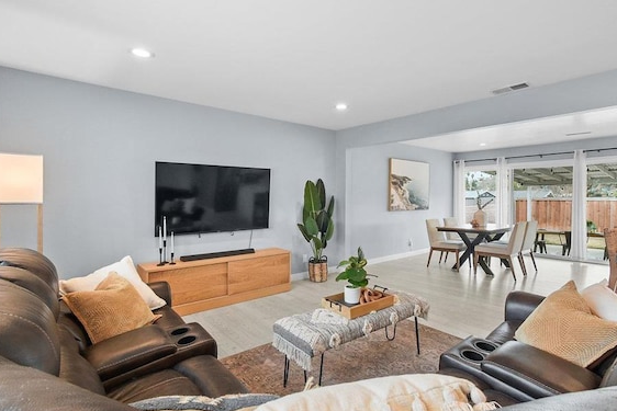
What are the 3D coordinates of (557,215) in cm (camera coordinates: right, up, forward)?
(522, -20, 657)

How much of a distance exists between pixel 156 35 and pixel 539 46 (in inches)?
108

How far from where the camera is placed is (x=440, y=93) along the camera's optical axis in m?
3.36

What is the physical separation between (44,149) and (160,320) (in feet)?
7.21

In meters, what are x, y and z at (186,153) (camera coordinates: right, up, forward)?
(-1.47, 0.62, 3.90)

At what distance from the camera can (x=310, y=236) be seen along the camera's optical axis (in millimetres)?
4786

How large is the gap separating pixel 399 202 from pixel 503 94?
136 inches

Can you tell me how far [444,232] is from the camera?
6.54 metres

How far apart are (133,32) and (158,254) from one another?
239cm

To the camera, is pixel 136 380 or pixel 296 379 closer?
pixel 136 380

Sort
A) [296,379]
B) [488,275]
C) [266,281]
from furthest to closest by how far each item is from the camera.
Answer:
1. [488,275]
2. [266,281]
3. [296,379]

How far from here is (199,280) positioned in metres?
3.65

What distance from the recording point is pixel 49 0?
186cm

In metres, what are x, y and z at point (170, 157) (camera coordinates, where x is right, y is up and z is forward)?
(-1.60, 0.57, 3.80)

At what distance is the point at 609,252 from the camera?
12.0 feet

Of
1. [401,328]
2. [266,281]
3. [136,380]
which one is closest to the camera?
[136,380]

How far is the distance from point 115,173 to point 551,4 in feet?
12.8

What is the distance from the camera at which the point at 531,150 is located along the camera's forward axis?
666 centimetres

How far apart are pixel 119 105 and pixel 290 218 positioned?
257 centimetres

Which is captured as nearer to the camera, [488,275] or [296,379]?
[296,379]

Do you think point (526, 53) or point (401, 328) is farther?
point (401, 328)

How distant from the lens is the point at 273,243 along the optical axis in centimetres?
470

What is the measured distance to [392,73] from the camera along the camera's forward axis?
113 inches
